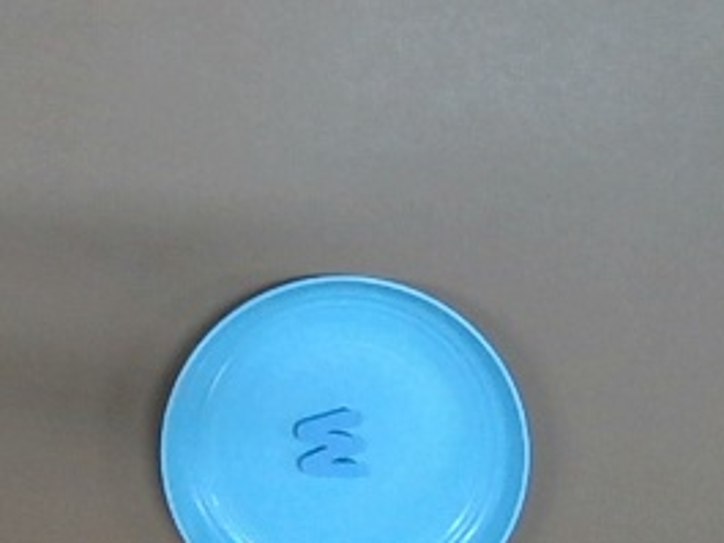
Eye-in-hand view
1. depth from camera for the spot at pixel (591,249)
Its depth is about 59.4 cm.
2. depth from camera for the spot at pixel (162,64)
Its depth is about 56.4 cm.
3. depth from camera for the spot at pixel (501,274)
Its depth is about 59.3 cm.
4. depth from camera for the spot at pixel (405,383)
Its depth is about 59.5 cm.
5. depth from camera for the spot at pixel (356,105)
Its depth is about 57.4 cm.
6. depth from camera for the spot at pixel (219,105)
Its depth is about 56.9 cm.
